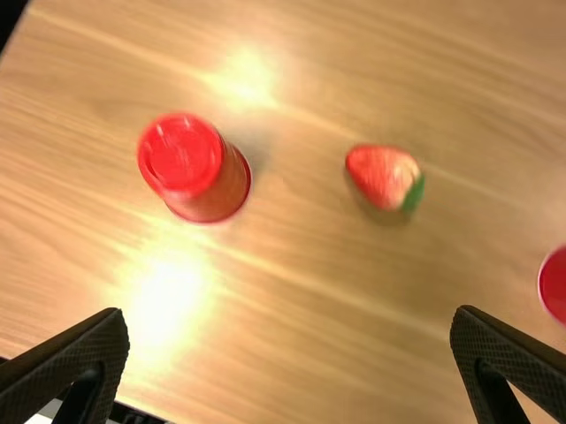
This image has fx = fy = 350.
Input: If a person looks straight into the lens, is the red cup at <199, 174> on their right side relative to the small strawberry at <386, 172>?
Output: yes
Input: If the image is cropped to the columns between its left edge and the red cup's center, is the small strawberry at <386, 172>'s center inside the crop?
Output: no
